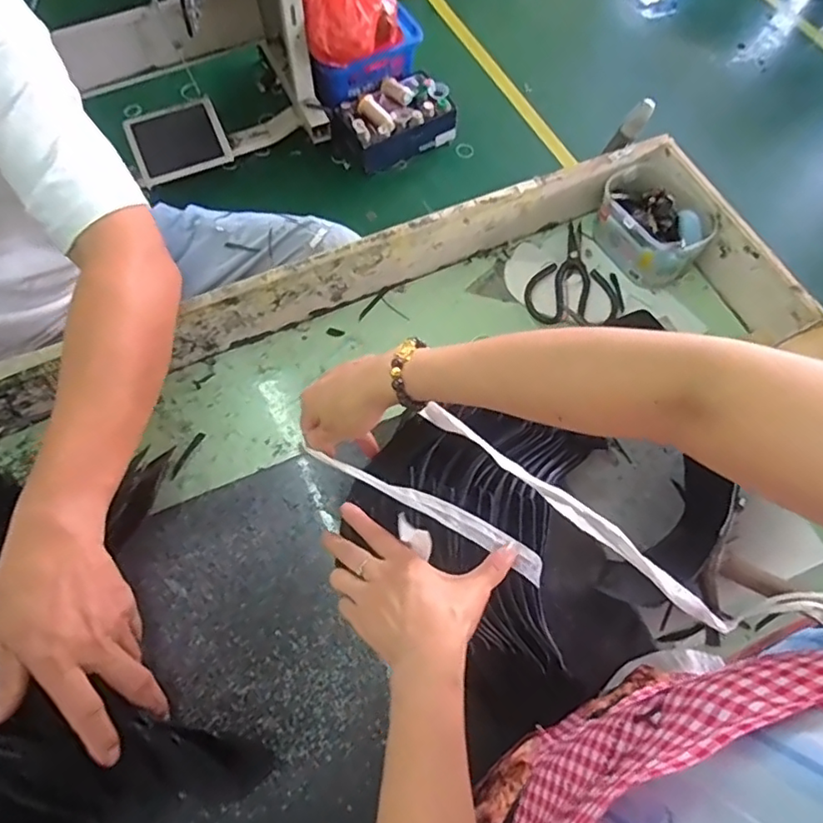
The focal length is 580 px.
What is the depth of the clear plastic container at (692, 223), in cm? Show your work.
Endpoints: (606, 181), (704, 250)
Actual span ≈ 14.7 cm
Span in pixels = sqrt((704 - 606)^2 + (250 - 181)^2) = 120 px
Depth = focal length * actual span / span in pixels = 580 * 14.7 / 120 = 71.0 cm
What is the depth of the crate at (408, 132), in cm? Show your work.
Endpoints: (332, 156), (453, 102)
Actual span ≈ 40.2 cm
Span in pixels = sqrt((453 - 332)^2 + (156 - 102)^2) = 133 px
Depth = focal length * actual span / span in pixels = 580 * 40.2 / 133 = 175.3 cm
